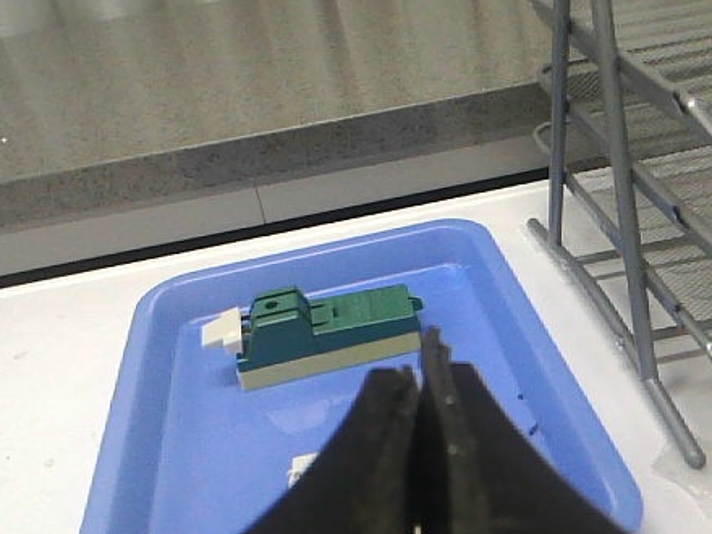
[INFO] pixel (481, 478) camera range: 0.082 m
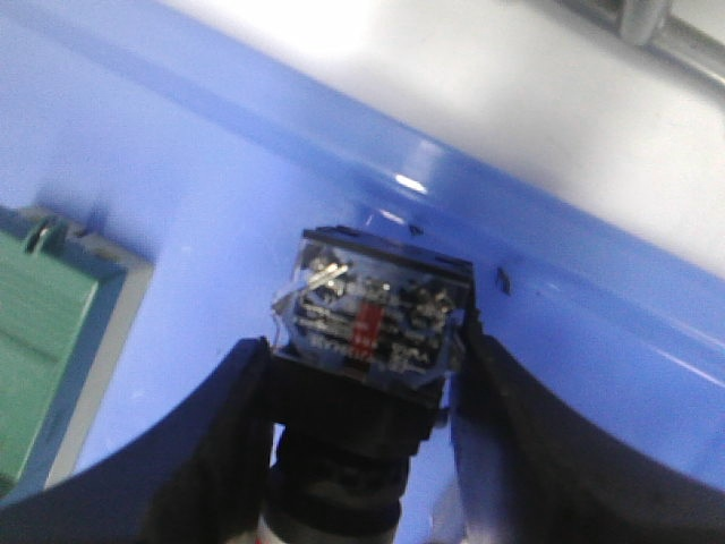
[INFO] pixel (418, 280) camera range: 0.109 m
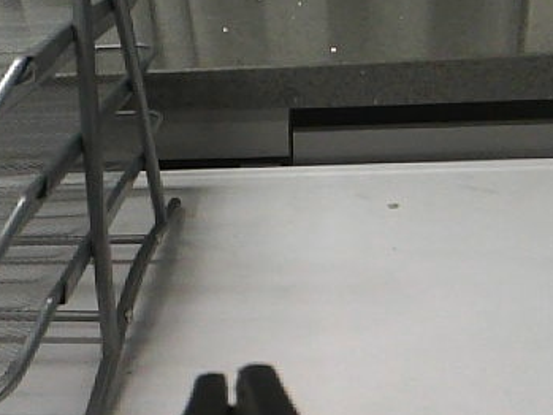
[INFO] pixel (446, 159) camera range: 0.700 m
